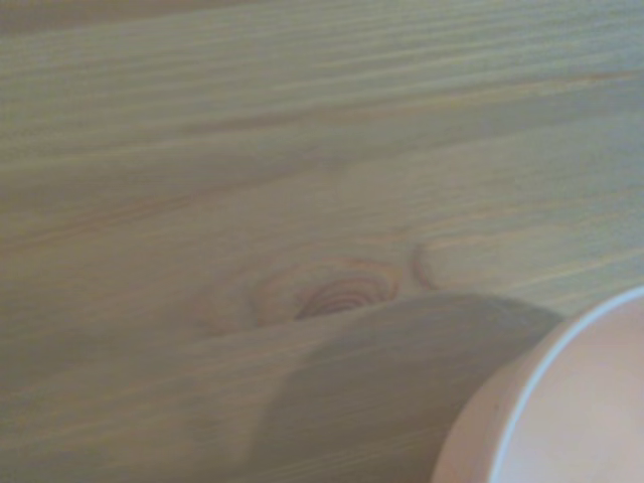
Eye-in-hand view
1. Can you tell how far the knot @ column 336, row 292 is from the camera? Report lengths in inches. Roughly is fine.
8 in from the camera.
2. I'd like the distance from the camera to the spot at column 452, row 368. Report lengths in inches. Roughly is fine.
Roughly 8 in.
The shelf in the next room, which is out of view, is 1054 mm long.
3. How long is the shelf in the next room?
1054 mm
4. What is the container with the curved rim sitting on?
It is sitting on a wooden surface.
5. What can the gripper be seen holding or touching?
No gripper is visible in the photo, and nothing can be seen being held.
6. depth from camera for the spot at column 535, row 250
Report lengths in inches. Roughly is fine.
Roughly 8 in.
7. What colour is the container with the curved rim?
The container is pale pink.
